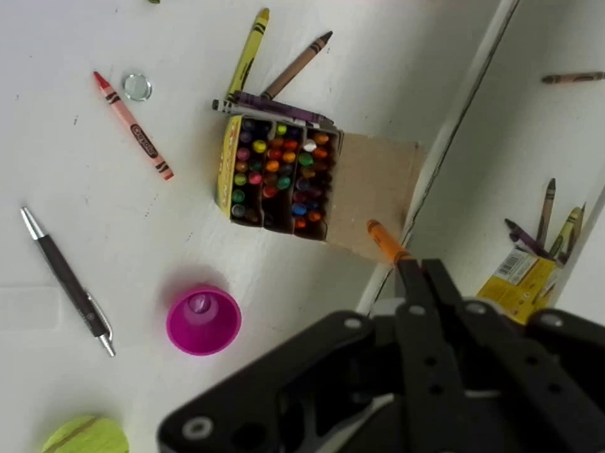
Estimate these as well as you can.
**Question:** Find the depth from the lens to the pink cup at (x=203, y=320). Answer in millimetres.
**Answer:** 415

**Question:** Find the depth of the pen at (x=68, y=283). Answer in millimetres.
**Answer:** 374

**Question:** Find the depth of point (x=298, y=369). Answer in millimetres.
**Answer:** 100

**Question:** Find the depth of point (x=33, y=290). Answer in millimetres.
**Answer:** 373

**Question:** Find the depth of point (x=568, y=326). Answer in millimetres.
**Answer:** 111

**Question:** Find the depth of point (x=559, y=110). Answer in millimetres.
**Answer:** 484

